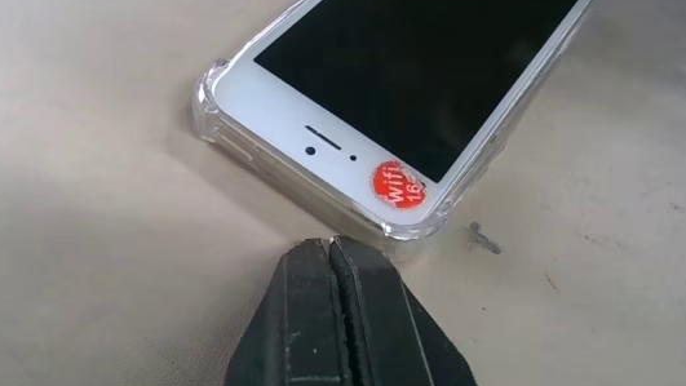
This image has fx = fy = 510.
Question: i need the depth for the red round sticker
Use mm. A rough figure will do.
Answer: 106 millimeters.

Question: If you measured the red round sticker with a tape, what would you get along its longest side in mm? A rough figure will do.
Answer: 11 millimeters.

